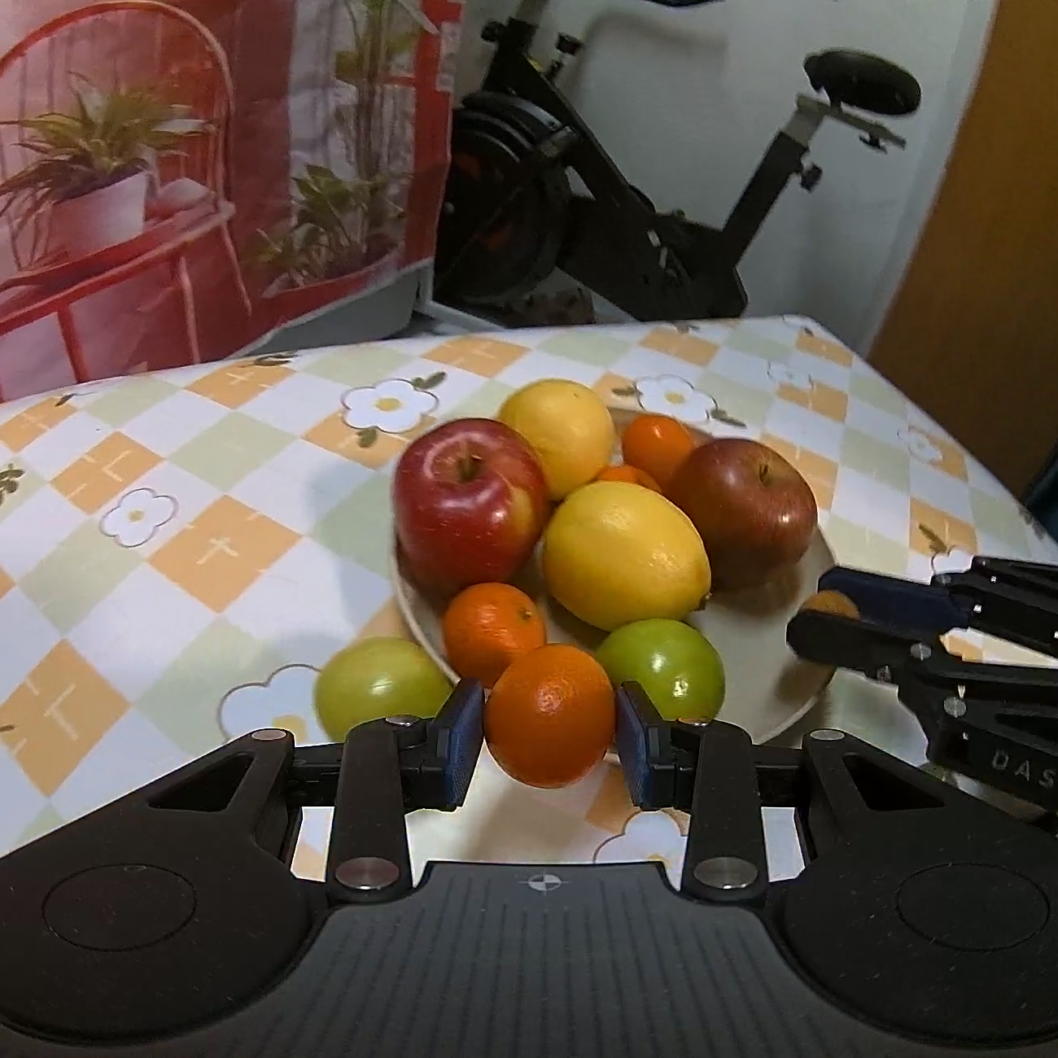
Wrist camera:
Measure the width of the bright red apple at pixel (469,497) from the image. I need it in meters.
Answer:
Around 0.056 meters
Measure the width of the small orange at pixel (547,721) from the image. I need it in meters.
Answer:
Around 0.035 meters
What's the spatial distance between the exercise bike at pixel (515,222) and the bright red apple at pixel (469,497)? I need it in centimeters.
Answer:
Around 114.5 centimeters
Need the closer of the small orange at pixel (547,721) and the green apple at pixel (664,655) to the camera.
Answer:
The small orange
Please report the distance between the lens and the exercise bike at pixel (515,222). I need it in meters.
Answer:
Around 1.139 meters
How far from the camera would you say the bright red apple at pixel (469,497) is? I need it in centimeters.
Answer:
Around 20.9 centimeters
